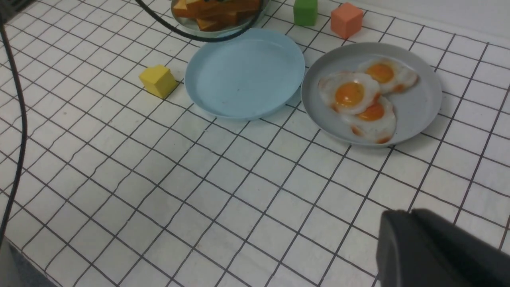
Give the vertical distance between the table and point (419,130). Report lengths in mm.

16

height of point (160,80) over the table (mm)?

33

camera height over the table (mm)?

410

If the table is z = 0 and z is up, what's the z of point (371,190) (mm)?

0

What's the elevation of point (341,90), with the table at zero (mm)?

17

